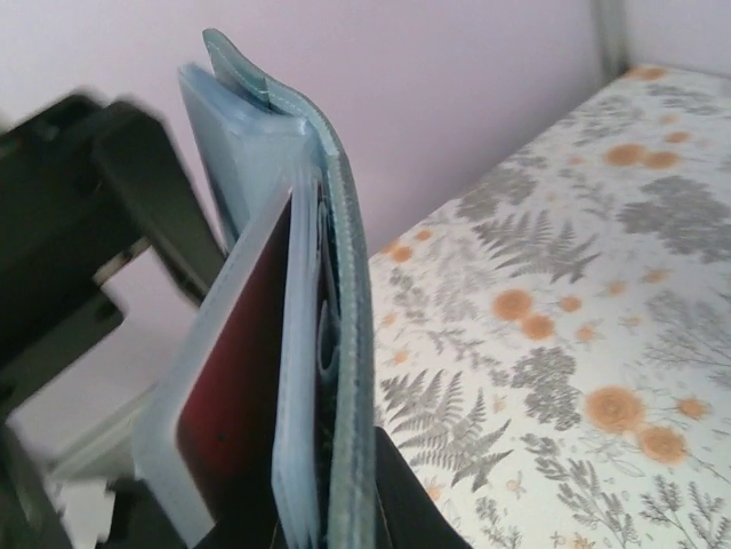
depth from camera for the spot at column 605, row 293
Give it in centimeters.
49.3 centimetres

Ranking the spot at column 77, row 498 and the spot at column 499, row 103 by distance from the camera, which comes out farther?
The spot at column 499, row 103

What is the distance between the camera and the spot at column 96, row 399, in centimeters?
67.6 centimetres

distance from camera to the spot at column 471, row 121, in centimeters?
68.7 centimetres

In this image, is the spot at column 609, row 429 over 52 centimetres away from the camera? (yes/no)
No

